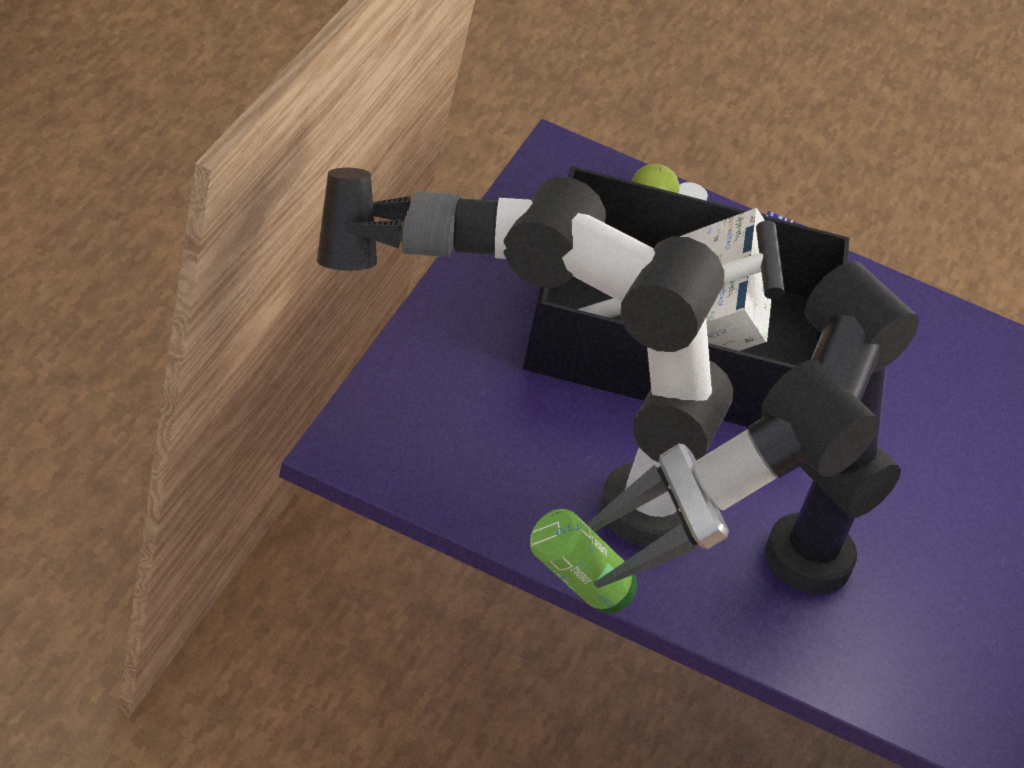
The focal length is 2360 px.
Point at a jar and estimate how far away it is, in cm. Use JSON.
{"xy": [581, 560], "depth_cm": 253.2}
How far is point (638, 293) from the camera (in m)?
2.707
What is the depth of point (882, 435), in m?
3.181
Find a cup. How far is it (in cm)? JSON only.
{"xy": [337, 218], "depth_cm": 284.1}
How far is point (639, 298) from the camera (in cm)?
271.1
